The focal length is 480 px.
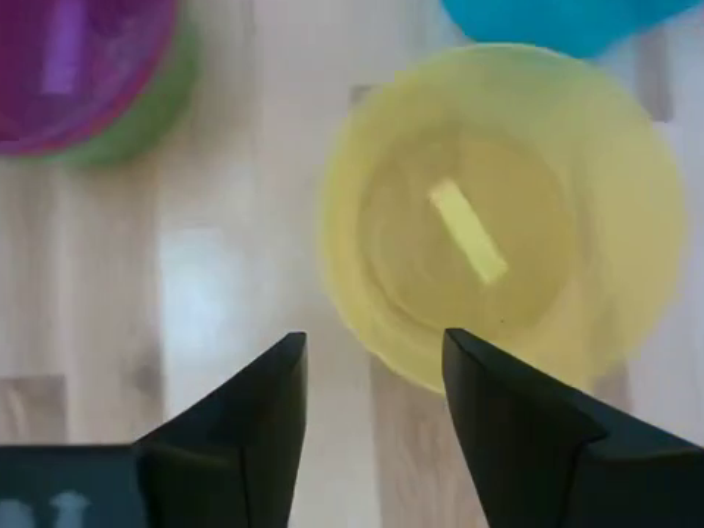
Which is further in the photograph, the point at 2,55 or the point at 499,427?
the point at 2,55

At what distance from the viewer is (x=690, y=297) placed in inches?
7.86

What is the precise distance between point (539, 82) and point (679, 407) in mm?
143

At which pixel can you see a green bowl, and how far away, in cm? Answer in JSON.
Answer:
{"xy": [151, 106], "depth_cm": 18.7}

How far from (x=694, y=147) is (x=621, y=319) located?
0.079 metres

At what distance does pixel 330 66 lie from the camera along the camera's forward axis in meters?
0.207

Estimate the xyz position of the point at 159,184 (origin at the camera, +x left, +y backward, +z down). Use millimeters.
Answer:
(84, -203, -35)

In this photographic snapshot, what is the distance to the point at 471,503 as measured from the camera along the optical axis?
0.633ft

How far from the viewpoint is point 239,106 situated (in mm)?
205

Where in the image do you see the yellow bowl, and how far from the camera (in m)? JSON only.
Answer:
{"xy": [500, 236], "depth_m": 0.201}

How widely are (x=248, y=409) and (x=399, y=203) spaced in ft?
0.483

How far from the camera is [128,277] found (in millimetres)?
199

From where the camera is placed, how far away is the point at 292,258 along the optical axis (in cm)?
20.0

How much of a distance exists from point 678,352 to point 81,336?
24.9cm

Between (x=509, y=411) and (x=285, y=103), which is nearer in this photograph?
(x=509, y=411)

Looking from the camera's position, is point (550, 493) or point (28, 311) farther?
point (28, 311)

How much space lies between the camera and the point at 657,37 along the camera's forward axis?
20.8 centimetres

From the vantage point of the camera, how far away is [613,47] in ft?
0.681

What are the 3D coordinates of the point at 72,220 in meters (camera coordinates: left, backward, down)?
(0.123, -0.201, -0.019)
